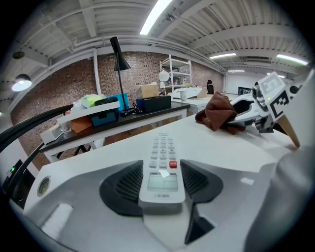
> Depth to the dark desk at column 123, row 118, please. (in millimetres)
403 millimetres
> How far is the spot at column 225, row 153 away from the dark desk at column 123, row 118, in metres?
0.450 metres
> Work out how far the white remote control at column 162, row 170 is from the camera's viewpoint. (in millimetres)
82 millimetres
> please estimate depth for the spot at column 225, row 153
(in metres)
0.113 metres
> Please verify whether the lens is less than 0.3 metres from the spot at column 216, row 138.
yes
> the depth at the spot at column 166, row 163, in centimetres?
9.0 centimetres
